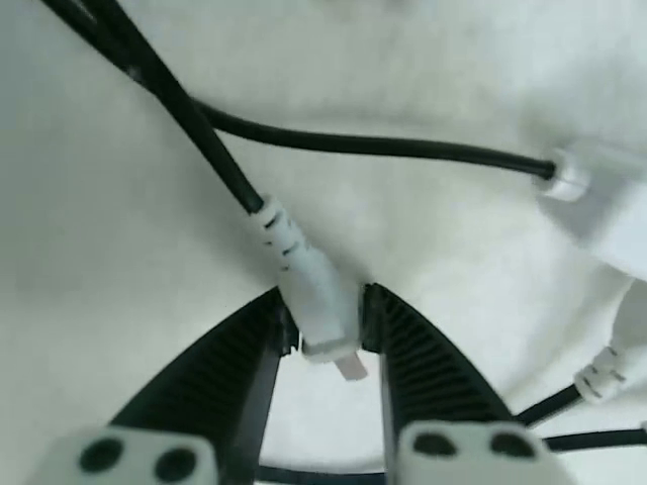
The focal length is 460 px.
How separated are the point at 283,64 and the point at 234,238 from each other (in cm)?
4.2

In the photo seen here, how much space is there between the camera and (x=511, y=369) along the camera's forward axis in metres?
0.13

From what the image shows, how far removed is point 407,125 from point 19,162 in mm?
88

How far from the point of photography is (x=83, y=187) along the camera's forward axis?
0.350 feet

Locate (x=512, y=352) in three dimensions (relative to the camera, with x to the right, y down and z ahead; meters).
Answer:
(0.054, 0.032, 0.128)

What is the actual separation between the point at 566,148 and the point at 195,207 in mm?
87

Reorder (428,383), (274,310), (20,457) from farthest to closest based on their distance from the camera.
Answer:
(20,457), (274,310), (428,383)

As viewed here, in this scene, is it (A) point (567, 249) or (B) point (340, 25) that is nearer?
(B) point (340, 25)

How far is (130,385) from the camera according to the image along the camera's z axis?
12.8 cm

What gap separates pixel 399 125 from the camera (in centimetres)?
10.4

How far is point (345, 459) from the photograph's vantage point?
142mm

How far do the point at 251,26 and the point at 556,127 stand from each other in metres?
0.07

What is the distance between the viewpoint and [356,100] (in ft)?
0.33

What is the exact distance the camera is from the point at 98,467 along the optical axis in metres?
0.07

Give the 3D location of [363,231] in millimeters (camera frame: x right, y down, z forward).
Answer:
(11, -1, 113)

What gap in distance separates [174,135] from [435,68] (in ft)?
0.19

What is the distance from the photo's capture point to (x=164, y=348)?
0.12m

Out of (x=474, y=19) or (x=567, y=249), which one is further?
(x=567, y=249)

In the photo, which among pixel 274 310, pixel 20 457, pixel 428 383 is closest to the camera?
pixel 428 383

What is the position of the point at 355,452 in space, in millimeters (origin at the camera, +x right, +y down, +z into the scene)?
(11, 66, 141)

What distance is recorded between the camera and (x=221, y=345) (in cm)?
10.1

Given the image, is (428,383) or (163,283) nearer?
(428,383)
